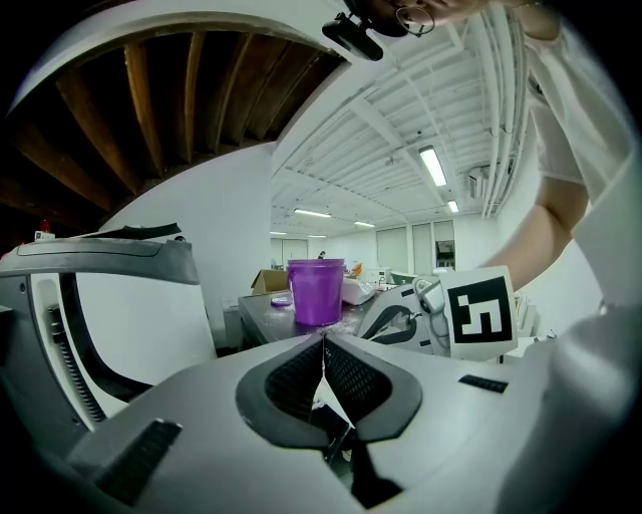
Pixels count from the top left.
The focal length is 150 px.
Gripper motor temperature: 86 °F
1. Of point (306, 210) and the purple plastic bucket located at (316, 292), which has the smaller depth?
The purple plastic bucket located at (316, 292).
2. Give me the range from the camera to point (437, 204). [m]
Approx. 3.68 m.
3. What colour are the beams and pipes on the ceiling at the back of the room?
They are white.
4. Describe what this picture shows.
A wide-angle view over a gripper shows a purple bucket on a table, a black-and-white square marker, and part of a person at the right in a bright room with a white ceiling.
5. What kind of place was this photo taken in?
An indoor workspace or lab
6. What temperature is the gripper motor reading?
The gripper motor is reading 86 °F.
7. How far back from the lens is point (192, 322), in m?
Approx. 0.27 m.
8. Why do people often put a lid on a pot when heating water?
A lid traps heat, so the water boils sooner.
